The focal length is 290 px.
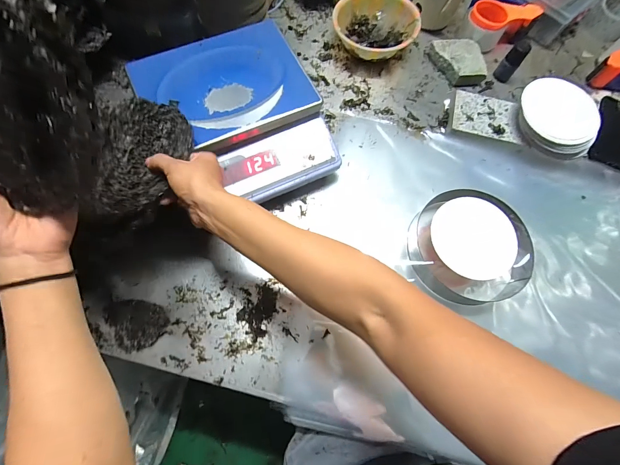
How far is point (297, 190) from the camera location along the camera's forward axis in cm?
55.7

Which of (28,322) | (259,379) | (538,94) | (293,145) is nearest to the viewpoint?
(28,322)

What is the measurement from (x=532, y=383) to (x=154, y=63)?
63.8cm

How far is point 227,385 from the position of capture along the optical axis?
45.1 centimetres

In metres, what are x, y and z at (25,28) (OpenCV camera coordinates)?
(-0.173, -0.124, 0.179)

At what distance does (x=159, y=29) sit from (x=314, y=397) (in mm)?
805

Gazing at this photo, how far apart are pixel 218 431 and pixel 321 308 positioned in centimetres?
90.1

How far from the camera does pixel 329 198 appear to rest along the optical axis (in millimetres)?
556

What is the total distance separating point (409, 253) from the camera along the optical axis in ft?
1.71

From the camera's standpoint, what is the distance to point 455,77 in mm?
647

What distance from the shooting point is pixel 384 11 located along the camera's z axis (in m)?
0.68

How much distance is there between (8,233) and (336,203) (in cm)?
43.9

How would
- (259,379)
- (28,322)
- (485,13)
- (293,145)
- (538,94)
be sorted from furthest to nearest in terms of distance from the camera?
(485,13) → (538,94) → (293,145) → (259,379) → (28,322)

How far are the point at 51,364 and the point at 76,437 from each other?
6.8 cm

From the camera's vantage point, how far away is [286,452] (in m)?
0.48

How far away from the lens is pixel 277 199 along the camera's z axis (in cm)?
54.6

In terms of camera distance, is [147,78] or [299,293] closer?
[299,293]

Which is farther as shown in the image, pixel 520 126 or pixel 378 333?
pixel 520 126

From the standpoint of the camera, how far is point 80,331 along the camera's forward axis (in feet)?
0.96

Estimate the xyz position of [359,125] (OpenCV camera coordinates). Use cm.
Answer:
(10.1, -22.3, 60.9)

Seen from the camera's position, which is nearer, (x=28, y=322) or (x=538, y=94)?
(x=28, y=322)

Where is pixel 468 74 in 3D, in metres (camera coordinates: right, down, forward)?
(0.346, -0.346, 0.645)

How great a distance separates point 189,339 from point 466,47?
2.706 feet
